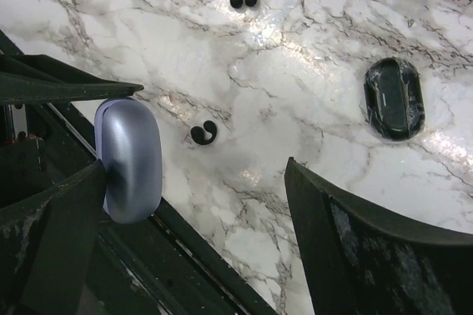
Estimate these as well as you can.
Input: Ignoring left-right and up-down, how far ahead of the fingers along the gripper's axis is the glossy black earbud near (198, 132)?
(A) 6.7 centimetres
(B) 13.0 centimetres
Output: B
